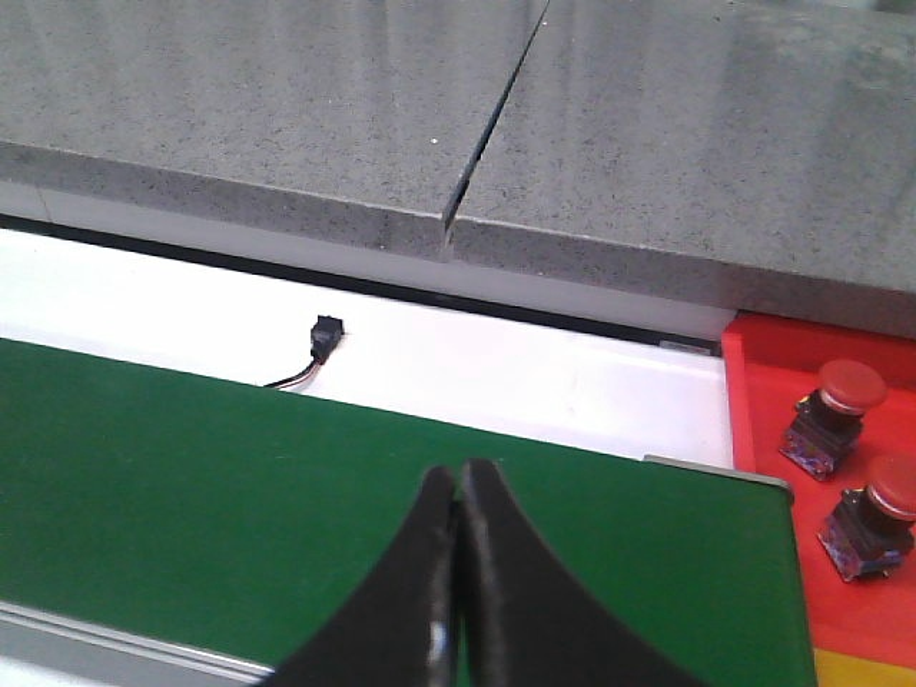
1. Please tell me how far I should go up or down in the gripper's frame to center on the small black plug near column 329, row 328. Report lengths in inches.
4.7 down
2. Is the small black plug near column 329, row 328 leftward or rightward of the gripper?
left
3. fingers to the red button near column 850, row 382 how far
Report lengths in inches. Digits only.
15.2
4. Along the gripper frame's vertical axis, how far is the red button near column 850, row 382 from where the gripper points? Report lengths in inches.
4.3 down
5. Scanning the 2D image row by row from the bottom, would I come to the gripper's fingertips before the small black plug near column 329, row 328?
yes
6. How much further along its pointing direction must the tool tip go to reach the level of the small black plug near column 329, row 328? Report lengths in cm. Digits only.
40.4
